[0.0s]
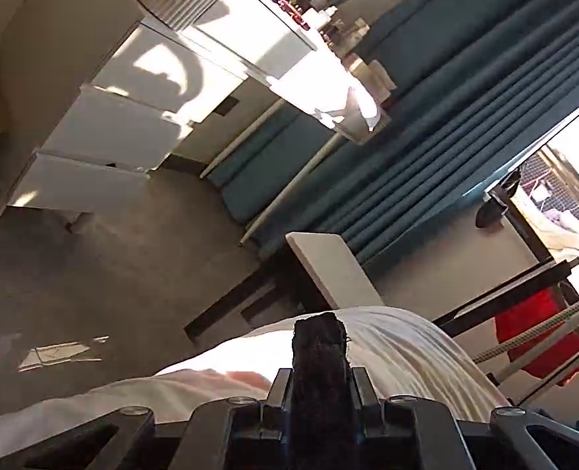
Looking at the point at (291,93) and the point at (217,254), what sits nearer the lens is the point at (291,93).
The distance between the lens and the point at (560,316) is 1.166 metres.
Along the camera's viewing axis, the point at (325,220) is 2.027 metres out.
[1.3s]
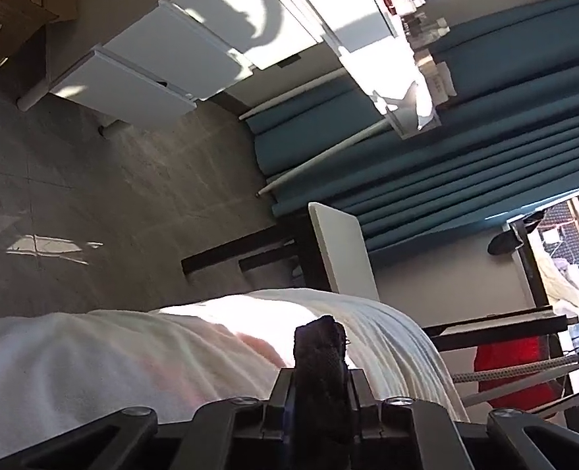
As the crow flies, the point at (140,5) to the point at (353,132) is 1.262 metres.
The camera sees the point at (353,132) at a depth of 1.983 metres.
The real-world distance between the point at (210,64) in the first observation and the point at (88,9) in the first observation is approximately 0.292 metres.
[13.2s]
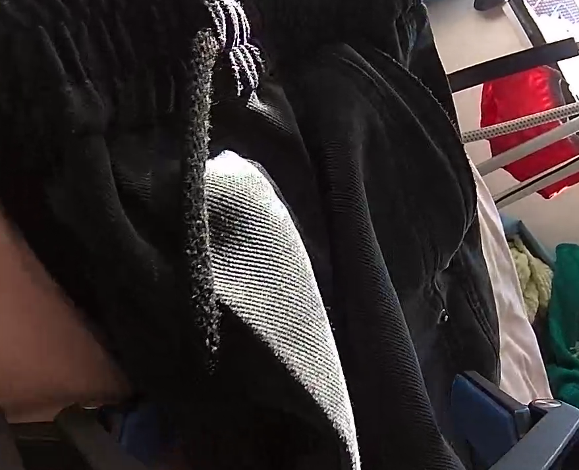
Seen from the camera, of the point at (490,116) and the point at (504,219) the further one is the point at (504,219).
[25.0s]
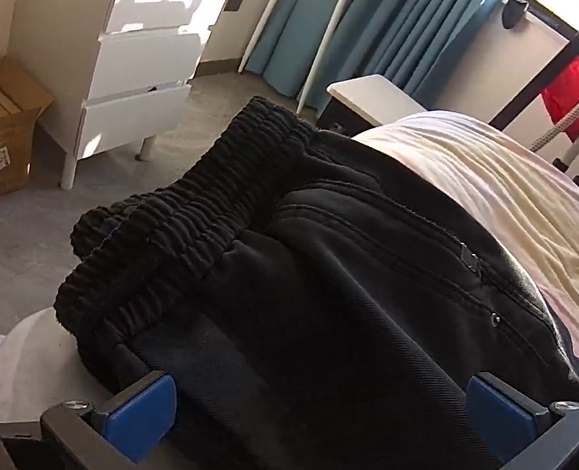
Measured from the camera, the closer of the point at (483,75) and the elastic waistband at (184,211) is the elastic waistband at (184,211).
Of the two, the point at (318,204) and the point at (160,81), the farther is the point at (160,81).
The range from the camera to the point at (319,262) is 0.261 metres.
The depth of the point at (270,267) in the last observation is 0.259 metres.
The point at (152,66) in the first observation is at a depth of 0.918 metres.
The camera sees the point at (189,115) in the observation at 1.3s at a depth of 1.756 metres.
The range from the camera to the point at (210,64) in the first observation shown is 1.012 metres.
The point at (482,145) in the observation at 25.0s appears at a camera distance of 0.685 metres.
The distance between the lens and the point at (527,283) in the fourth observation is 0.355 metres.
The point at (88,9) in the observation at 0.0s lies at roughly 0.865 metres from the camera.
